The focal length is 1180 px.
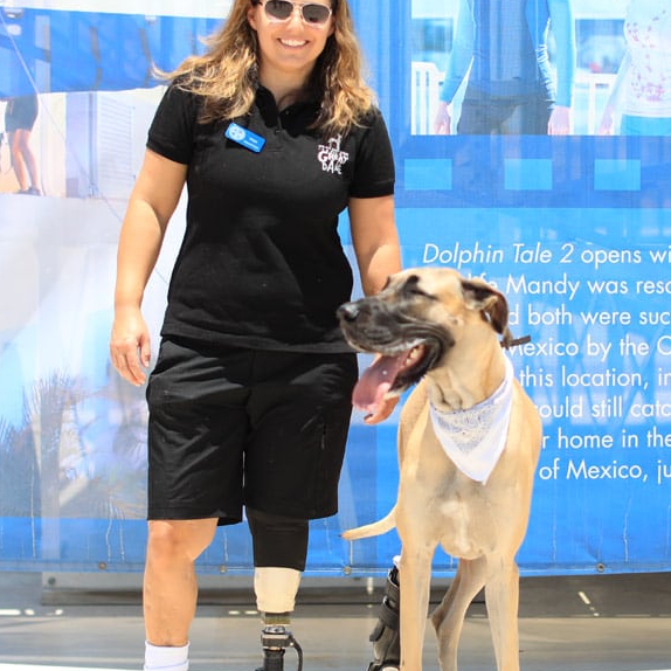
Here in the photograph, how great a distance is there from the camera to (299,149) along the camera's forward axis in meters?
3.20

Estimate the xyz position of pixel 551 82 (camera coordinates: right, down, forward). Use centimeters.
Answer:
(78, -92, 427)

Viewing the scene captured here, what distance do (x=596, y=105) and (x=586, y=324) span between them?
2.62 feet

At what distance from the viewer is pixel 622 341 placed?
430cm

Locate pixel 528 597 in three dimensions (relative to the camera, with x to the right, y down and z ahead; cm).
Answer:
(87, 118, 529)

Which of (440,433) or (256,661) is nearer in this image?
(440,433)

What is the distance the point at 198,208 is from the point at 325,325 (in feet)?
1.55

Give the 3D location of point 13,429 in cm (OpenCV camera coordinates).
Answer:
(-122, 36, 445)

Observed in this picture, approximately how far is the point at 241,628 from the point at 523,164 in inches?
86.4

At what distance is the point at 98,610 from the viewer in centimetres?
507

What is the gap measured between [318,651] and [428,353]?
1981mm

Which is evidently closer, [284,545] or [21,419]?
[284,545]

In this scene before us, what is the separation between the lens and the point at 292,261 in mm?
3203

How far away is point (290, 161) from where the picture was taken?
3.17 metres

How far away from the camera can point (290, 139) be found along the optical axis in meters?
3.20

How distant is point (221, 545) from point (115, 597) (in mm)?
999

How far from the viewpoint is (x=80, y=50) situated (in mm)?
4379

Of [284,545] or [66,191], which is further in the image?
[66,191]

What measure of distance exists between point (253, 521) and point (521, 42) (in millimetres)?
2057

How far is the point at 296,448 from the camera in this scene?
3.23 metres

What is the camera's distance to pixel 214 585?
5.19 m
